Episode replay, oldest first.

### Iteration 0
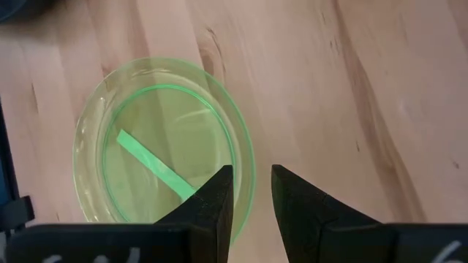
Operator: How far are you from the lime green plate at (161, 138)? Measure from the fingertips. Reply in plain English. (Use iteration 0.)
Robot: About 9.6 centimetres straight-line.

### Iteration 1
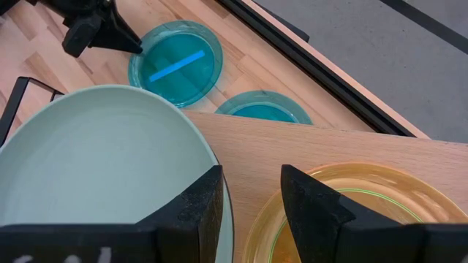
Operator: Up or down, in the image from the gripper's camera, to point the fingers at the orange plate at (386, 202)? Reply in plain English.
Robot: Shift down.

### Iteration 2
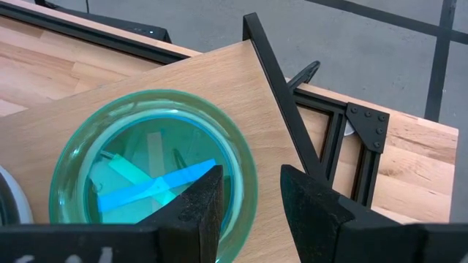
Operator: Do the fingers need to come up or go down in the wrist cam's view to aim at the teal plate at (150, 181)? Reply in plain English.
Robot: That's a move down.

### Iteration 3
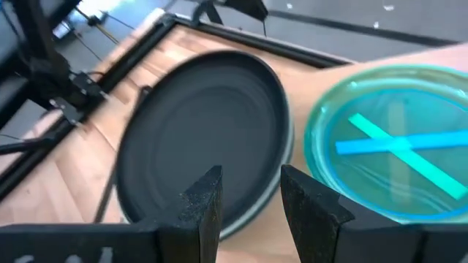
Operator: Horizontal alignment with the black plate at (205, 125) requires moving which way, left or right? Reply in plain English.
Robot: Left!
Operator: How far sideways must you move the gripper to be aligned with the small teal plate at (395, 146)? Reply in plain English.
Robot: I'd say 12.9 centimetres to the right.
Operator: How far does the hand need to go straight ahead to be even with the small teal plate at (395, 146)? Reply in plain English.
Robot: Approx. 9.1 centimetres.
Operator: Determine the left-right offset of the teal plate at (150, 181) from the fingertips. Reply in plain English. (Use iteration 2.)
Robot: My estimate is 7.9 centimetres to the left.
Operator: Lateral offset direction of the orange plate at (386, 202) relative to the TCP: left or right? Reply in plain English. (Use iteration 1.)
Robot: Right, as far as I can tell.
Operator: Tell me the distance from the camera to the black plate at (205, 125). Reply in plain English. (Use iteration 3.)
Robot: That's 24.8 centimetres.
